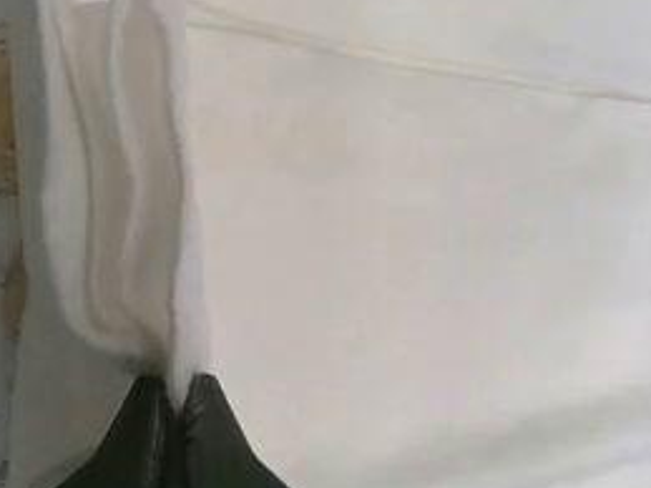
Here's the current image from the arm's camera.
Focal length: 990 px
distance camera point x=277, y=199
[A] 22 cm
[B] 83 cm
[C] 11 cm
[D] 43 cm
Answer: [A] 22 cm
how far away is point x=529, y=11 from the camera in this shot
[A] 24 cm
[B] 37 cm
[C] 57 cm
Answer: [A] 24 cm
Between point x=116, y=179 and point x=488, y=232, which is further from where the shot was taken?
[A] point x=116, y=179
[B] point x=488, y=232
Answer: [B] point x=488, y=232
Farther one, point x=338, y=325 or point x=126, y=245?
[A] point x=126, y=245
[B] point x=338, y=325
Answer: [B] point x=338, y=325
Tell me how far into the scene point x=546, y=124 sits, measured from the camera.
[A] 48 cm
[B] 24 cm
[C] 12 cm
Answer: [B] 24 cm
